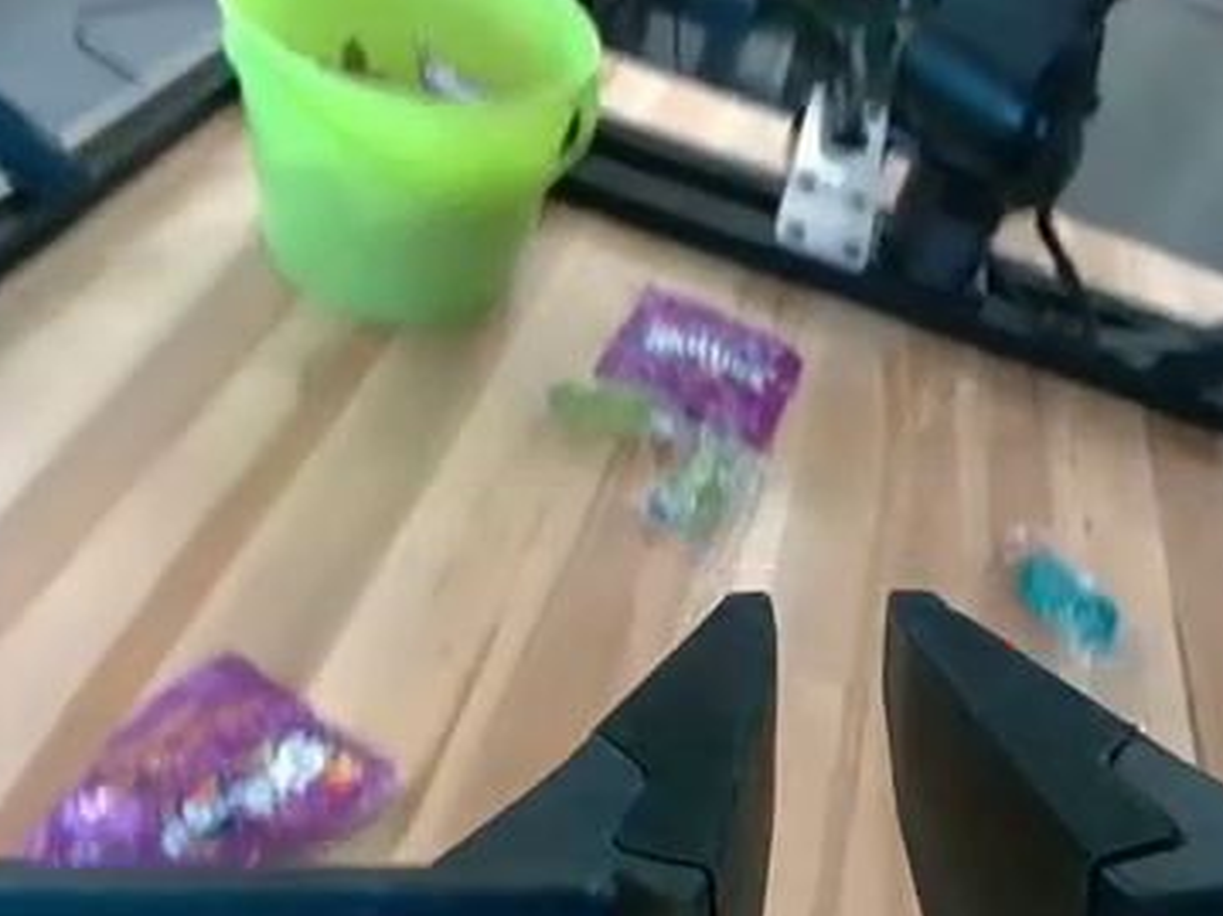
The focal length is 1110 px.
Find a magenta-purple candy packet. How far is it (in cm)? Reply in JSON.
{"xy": [700, 359], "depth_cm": 50.7}
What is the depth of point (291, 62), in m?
0.380
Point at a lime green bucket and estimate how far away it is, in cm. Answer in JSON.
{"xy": [403, 175], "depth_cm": 40.3}
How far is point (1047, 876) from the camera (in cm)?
6.5
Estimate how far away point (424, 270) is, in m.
0.447
